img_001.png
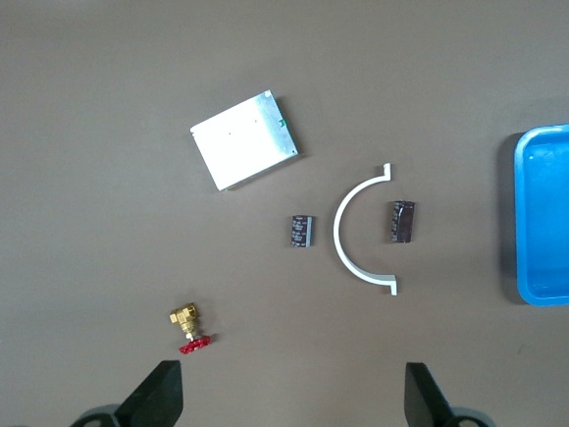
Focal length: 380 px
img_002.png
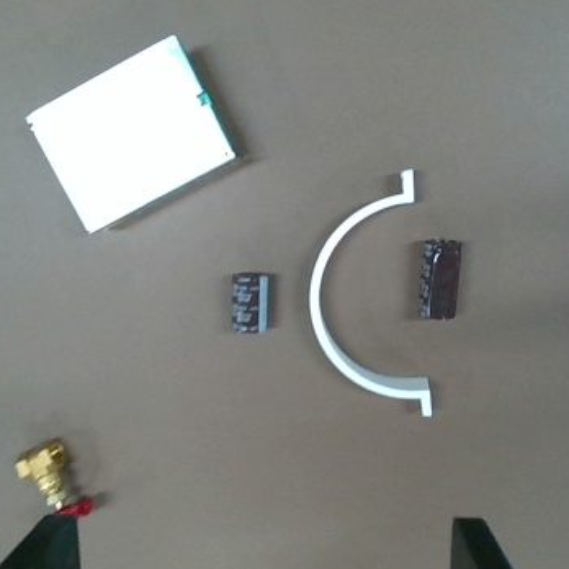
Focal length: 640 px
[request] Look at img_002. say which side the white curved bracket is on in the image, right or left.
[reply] right
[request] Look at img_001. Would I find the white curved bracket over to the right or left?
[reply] right
